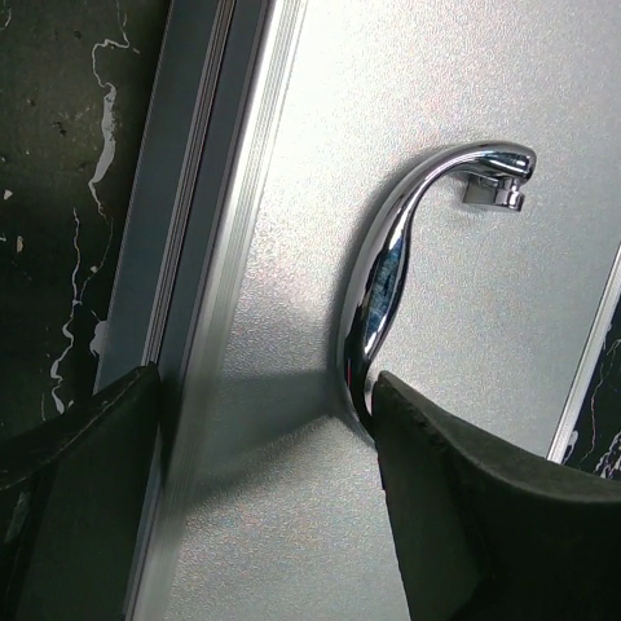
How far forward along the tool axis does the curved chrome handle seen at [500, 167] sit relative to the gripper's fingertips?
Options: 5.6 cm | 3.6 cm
3.6 cm

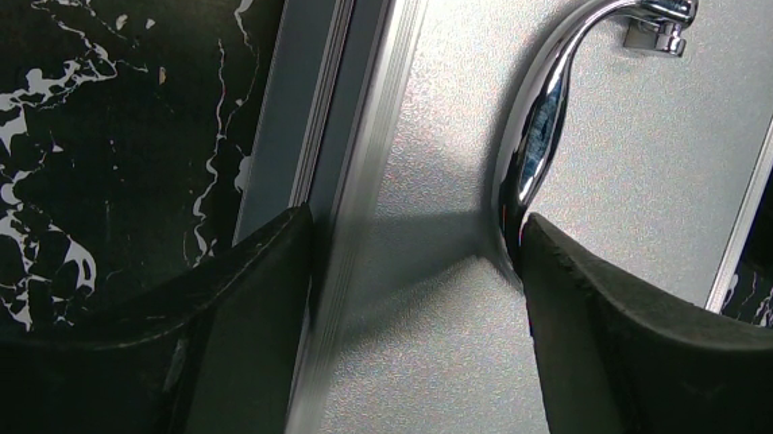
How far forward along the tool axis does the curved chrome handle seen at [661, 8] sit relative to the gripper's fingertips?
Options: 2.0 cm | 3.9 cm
3.9 cm

